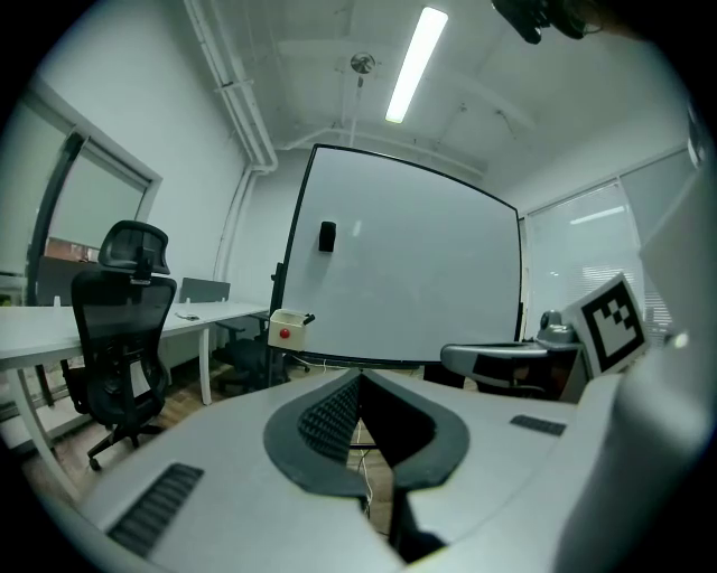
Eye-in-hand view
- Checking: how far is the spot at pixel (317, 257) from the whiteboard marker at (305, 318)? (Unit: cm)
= 22.2
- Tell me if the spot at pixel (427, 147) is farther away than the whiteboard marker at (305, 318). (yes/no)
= Yes.
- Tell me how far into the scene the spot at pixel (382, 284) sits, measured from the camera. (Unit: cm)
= 63.0
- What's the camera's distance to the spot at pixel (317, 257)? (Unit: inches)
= 23.8
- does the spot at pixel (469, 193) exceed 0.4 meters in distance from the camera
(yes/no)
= Yes.
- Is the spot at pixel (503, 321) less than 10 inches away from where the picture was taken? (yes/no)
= No.
